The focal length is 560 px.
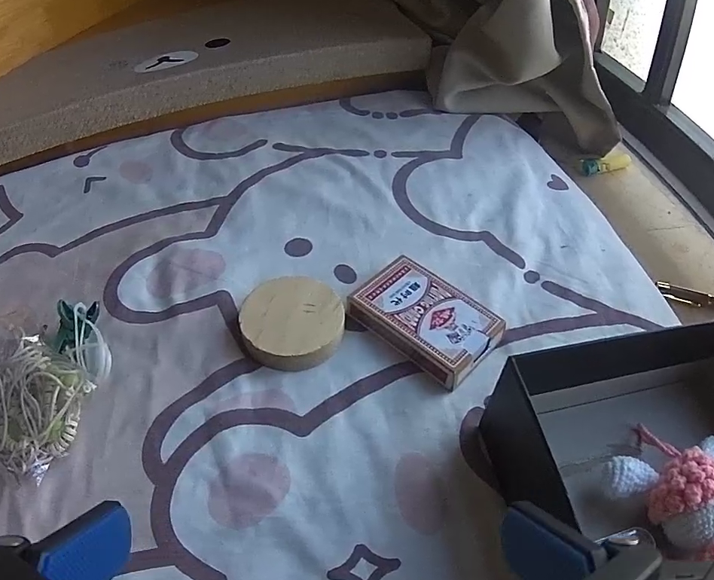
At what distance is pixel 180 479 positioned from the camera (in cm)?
28.7

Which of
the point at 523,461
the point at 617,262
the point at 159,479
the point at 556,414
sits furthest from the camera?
the point at 617,262

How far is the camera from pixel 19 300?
381mm

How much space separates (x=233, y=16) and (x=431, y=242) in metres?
0.406

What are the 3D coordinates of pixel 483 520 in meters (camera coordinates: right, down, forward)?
(0.069, 0.119, 0.275)

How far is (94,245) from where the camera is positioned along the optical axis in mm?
421

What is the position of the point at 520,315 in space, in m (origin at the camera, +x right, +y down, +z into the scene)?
(0.113, 0.016, 0.378)

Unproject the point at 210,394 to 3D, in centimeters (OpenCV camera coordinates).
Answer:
(-8.7, 6.1, 32.4)

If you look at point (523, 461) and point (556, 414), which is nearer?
point (523, 461)

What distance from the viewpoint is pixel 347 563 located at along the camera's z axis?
0.257m

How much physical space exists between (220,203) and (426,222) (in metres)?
0.168

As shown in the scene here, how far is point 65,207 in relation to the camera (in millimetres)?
463

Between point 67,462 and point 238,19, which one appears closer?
point 67,462

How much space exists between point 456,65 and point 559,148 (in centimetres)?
16.1

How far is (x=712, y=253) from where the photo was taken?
522 millimetres

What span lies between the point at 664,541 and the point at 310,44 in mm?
527

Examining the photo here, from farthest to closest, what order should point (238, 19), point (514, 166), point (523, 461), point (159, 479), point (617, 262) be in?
1. point (238, 19)
2. point (514, 166)
3. point (617, 262)
4. point (159, 479)
5. point (523, 461)

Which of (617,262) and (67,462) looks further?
(617,262)

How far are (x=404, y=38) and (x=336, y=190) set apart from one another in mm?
214

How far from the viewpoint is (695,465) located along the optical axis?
0.251 meters

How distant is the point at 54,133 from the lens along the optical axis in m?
0.489

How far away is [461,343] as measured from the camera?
336 mm

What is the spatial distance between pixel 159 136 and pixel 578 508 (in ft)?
1.615
